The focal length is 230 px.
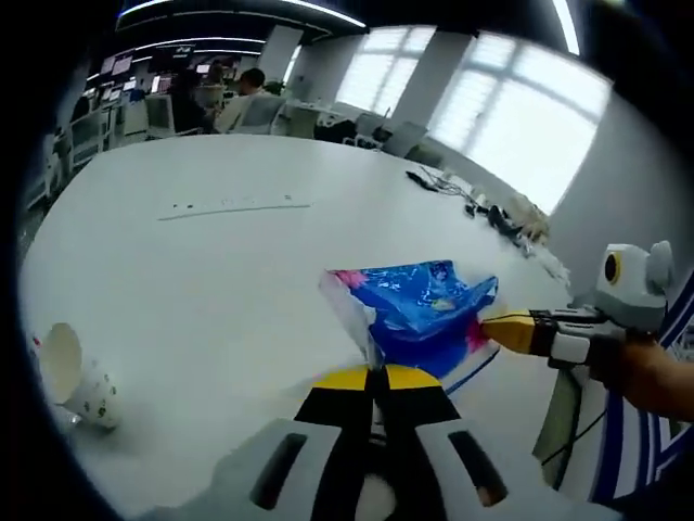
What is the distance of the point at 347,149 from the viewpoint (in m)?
0.963

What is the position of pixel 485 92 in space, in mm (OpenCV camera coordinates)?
(1260, -1906, 1713)

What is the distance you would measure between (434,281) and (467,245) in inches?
19.28

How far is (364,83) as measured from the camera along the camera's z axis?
2922mm

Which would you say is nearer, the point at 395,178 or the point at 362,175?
the point at 362,175

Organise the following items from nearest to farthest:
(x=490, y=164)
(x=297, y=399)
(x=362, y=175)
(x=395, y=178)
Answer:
1. (x=297, y=399)
2. (x=362, y=175)
3. (x=395, y=178)
4. (x=490, y=164)

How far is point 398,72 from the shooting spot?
243.4cm

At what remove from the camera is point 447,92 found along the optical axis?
2009mm

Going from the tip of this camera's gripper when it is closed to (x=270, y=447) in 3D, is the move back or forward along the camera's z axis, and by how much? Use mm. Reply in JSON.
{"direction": "back", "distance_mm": 79}

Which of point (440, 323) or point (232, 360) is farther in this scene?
point (232, 360)

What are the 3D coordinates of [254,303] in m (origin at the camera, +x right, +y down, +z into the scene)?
(-0.130, 0.040, 0.235)

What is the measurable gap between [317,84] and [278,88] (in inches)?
80.32

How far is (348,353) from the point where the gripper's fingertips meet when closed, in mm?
121

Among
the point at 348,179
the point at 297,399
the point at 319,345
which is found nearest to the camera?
the point at 297,399

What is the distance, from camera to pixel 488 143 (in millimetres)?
1893

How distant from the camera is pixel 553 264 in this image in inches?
35.32

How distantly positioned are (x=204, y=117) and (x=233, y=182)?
1.725 m

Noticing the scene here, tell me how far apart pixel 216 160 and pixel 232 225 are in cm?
32.7

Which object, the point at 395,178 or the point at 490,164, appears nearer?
the point at 395,178

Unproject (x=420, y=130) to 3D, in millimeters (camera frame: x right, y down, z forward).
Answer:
(439, -1188, 1703)

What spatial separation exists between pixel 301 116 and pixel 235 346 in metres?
3.246

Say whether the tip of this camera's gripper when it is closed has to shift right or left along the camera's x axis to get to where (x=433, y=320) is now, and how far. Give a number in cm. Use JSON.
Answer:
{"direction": "right", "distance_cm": 4.1}

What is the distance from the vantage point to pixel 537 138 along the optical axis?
1.503m

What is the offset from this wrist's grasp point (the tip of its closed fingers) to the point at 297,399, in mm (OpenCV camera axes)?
(-63, 69, 52)

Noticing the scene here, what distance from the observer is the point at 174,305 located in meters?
0.182

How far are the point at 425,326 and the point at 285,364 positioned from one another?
0.147m

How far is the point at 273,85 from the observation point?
228.5cm
